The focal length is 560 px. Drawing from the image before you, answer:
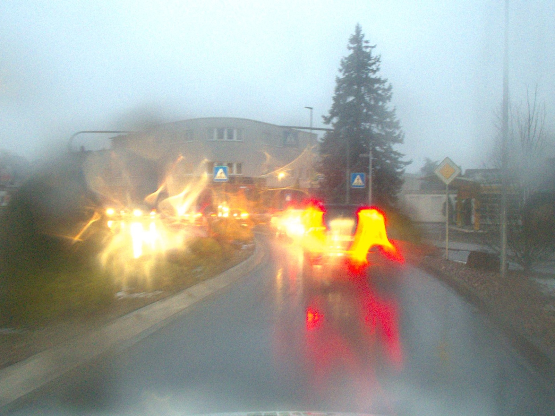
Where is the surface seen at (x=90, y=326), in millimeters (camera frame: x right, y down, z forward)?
(-2241, 1353, 6661)

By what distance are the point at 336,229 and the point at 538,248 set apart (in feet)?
21.6

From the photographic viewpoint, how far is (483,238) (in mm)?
15579

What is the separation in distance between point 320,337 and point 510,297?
177 inches

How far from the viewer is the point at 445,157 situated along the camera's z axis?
16555mm

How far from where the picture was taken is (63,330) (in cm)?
631

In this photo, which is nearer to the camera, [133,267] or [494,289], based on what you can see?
[133,267]

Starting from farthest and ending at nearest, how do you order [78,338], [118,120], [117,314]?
[118,120] → [117,314] → [78,338]

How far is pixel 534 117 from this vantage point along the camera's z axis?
608 inches

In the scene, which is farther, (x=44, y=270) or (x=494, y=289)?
(x=494, y=289)

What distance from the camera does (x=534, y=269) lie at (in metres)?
15.5

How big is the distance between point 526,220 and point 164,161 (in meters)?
54.5

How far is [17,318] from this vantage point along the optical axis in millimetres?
6460

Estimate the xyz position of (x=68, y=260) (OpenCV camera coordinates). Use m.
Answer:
(-2.42, 0.58, 6.42)

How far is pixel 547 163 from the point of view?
50.3 feet

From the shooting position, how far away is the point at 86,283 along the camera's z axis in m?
6.55

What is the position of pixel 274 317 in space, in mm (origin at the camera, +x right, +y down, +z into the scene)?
(-38, 1479, 7937)

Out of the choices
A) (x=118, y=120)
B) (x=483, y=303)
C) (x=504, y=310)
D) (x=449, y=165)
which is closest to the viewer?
(x=504, y=310)

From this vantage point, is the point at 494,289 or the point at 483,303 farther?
the point at 494,289

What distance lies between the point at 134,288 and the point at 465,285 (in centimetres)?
630

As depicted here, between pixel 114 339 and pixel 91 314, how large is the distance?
60cm

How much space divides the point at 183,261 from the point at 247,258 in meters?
5.26

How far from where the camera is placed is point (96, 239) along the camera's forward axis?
6692 mm
